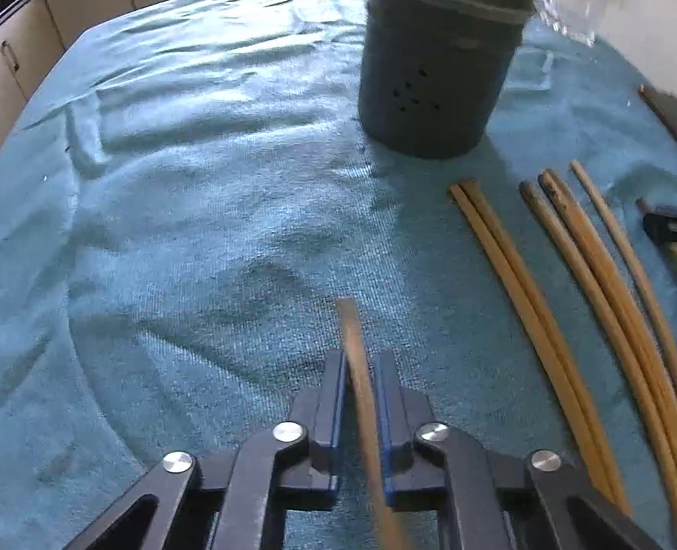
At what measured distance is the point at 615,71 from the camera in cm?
26.7

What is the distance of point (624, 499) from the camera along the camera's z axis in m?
0.09

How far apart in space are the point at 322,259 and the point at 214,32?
0.848 ft

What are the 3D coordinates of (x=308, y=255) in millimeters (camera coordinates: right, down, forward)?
(-12, -8, 152)

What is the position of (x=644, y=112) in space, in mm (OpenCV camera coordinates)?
(301, -162, 232)

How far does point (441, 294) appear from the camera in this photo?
0.14 meters

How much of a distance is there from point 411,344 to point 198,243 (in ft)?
0.33

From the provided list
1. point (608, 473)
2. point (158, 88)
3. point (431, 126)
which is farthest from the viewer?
point (158, 88)

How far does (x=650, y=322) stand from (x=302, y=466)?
184mm

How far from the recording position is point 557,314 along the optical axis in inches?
5.50

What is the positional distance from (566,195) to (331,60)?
182 millimetres

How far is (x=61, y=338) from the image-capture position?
130 millimetres

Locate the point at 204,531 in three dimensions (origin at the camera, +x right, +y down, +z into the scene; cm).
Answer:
(-2.9, 5.3, 5.7)

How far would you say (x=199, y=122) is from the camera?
19.3cm

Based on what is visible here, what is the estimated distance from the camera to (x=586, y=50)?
0.928 ft

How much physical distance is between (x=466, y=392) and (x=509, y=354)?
0.98 inches

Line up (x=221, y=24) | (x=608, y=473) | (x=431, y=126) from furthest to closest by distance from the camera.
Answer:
(x=221, y=24) > (x=431, y=126) > (x=608, y=473)

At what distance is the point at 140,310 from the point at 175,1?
40.7 cm

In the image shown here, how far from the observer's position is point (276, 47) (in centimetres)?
23.7

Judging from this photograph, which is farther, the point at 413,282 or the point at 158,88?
the point at 158,88

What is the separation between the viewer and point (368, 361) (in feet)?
0.43

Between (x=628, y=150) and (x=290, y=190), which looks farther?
(x=628, y=150)

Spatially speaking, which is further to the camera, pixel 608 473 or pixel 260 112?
pixel 260 112
